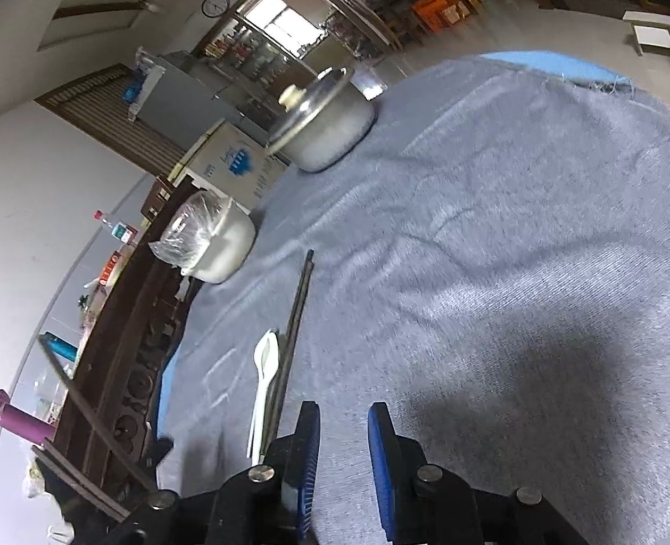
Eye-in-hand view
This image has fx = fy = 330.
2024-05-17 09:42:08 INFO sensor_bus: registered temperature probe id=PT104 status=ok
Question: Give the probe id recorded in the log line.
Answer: The probe id in the log line is PT104.

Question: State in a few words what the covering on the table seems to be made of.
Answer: Grey woven fabric

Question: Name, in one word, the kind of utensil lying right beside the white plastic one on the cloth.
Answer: Chopsticks

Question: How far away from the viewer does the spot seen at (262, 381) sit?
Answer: Maybe 317 millimetres.

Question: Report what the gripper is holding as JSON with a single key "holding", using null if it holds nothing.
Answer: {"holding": null}

